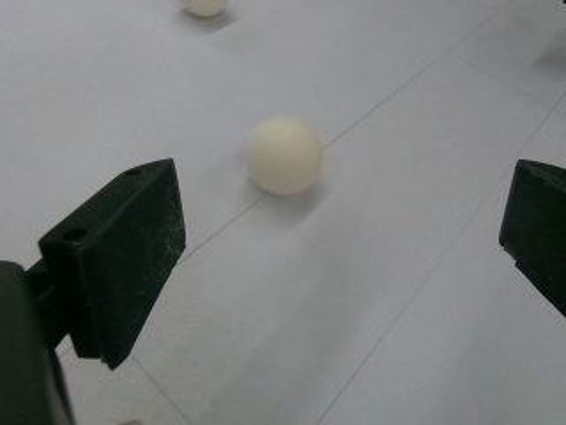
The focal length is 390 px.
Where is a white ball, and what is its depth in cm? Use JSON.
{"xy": [285, 147], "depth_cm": 18.1}
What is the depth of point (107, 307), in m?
0.068
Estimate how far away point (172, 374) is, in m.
0.152
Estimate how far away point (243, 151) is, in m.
0.223
